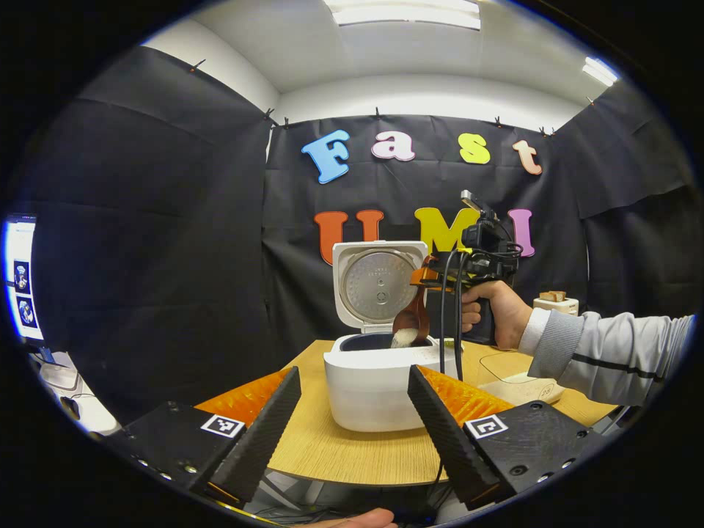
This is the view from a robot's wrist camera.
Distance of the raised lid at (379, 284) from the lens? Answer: About 22.7 inches
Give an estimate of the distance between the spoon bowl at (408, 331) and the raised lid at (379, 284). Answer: About 6.9 inches
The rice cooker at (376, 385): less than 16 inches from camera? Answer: Yes
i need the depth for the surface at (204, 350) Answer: About 29.2 inches
